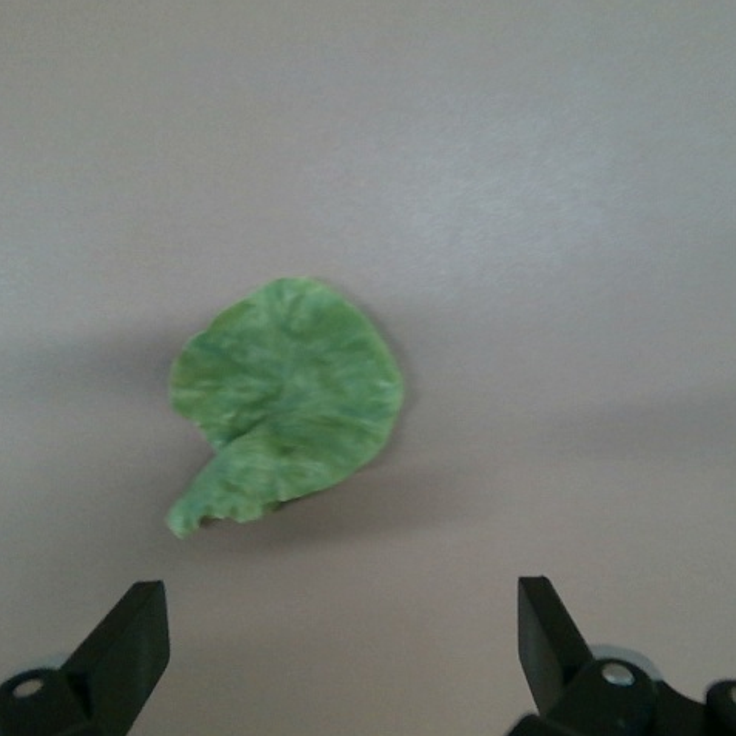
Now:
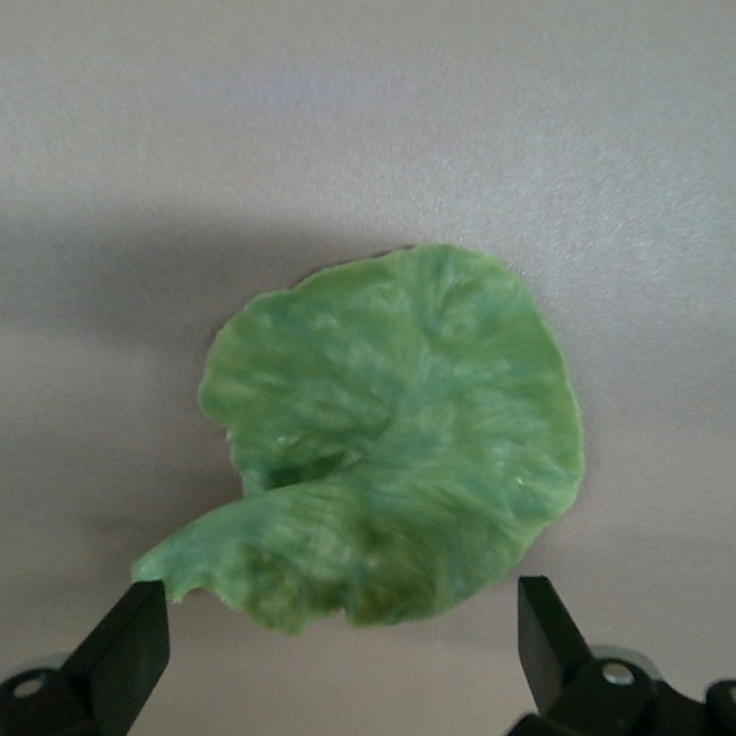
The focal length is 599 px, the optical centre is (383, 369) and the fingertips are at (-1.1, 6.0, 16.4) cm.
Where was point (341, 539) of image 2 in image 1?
[266, 456]
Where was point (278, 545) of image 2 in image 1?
[237, 473]
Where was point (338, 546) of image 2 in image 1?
[266, 460]
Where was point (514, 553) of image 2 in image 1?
[377, 441]
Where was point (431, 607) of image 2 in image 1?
[328, 480]
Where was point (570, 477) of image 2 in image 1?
[396, 387]
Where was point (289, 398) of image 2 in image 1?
[221, 391]
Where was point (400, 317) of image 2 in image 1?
[266, 326]
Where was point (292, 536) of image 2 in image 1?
[242, 464]
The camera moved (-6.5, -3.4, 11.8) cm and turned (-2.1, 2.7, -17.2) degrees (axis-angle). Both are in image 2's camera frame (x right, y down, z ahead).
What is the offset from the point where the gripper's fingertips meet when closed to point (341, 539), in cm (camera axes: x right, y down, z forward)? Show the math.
Same point in image 1: (266, 456)
Lens distortion: small
With the camera's turn undone = (266, 456) rotated by (2.1, -2.7, 17.2) degrees = (220, 392)
Disparity in y = 392 - 539 = -147 px
Pixels from centre = 392 - 369 = 23 px
Depth = (focal length * move down - pixels from centre * move ahead) / disparity = (599 * (-3.4) - 23 * 11.8) / (-147) = (-2036.6 - 271.4) / (-147) = -2308 / (-147) = 15.7 cm
Right of the camera = (x - centre x) * depth / focal length = (341 - 383) * 15.7 / 599 = -1.1 cm
Down from the camera = (y - centre y) * depth / focal length = (539 - 369) * 15.7 / 599 = 4.5 cm
From the fingertips = (right, down, depth) - fingertips = (-1.1, 4.5, 15.7) - (-1.1, 6.0, 16.4) = (0.0, -1.5, -0.7) cm
Between the fingers? maybe
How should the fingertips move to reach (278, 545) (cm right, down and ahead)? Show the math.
Same point in image 1: (237, 473)
Lens distortion: small
With the camera's turn undone = (237, 473) rotated by (2.1, -2.7, 17.2) degrees = (187, 400)
Disparity in y = 400 - 545 = -145 px
Pixels from centre = 400 - 369 = 31 px
Depth = (focal length * move down - pixels from centre * move ahead) / disparity = (599 * (-3.4) - 31 * 11.8) / (-145) = (-2036.6 - 365.8) / (-145) = -2402.4 / (-145) = 16.6 cm
Right of the camera = (x - centre x) * depth / focal length = (278 - 383) * 16.6 / 599 = -2.9 cm
Down from the camera = (y - centre y) * depth / focal length = (545 - 369) * 16.6 / 599 = 4.9 cm
From the fingertips = (right, down, depth) - fingertips = (-2.9, 4.9, 16.6) - (-1.1, 6.0, 16.4) = (-1.8, -1.1, 0.2) cm
Between the fingers? maybe
